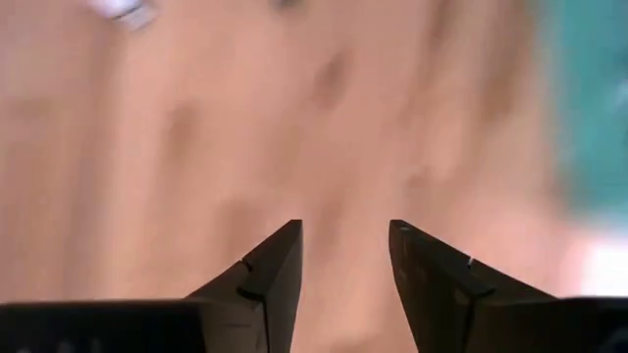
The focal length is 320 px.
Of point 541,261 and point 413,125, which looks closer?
point 413,125

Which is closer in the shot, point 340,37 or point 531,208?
point 340,37

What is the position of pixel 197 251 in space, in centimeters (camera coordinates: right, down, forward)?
(-9.1, 5.5, 24.0)

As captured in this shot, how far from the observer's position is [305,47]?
0.232 meters

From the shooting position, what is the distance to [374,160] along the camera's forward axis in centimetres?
24.4

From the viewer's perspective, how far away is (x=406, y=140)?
0.245 m

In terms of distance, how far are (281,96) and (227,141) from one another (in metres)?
0.052

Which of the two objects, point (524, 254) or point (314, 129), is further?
point (524, 254)

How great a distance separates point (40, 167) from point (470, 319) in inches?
11.10

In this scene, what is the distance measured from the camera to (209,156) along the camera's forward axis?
9.20 inches

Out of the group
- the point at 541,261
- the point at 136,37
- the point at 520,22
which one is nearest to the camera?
the point at 136,37

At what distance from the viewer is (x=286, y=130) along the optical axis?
237mm

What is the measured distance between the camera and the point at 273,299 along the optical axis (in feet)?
0.218

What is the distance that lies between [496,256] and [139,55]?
31.4cm

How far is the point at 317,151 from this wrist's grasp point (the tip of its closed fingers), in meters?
0.137

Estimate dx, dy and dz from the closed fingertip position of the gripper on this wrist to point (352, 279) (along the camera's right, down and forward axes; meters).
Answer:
(0.017, 0.062, 0.143)

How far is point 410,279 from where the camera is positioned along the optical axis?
8.7 cm

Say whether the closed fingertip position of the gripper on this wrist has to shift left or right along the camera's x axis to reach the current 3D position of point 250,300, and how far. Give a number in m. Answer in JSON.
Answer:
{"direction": "left", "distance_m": 0.023}

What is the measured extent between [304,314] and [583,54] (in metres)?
0.303

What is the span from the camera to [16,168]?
0.731ft

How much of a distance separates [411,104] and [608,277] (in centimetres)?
23.0

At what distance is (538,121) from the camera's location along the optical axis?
253 millimetres

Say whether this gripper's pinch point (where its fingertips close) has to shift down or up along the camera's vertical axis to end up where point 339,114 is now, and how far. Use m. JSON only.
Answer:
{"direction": "up", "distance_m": 0.067}

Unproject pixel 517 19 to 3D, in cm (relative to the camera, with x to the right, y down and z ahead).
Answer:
(15.4, -12.3, 24.4)

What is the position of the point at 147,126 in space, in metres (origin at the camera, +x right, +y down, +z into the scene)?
(-0.123, -0.038, 0.228)

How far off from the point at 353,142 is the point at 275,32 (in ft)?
0.322

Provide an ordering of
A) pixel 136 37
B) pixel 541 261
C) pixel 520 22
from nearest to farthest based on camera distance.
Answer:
pixel 136 37, pixel 520 22, pixel 541 261
